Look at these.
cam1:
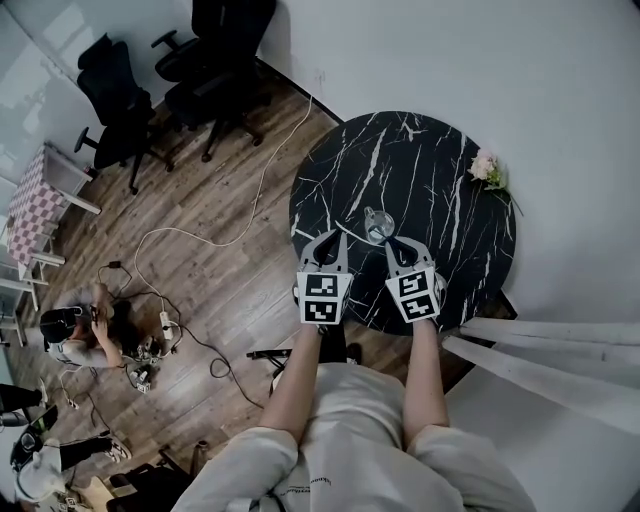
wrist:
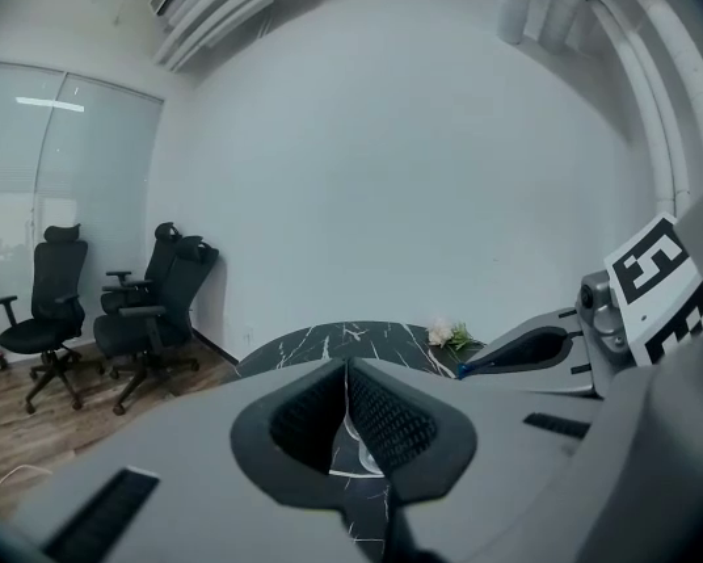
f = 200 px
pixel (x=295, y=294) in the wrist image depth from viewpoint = 1034 mm.
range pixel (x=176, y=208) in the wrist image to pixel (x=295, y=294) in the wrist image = 1718 mm.
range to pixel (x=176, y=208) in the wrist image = 1504 mm.
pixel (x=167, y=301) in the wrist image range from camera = 1146 mm.
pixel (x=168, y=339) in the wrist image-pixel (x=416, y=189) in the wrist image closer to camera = Pixel (x=416, y=189) in the wrist image.
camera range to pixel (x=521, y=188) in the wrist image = 559 mm.
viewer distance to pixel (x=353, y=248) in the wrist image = 862 mm.
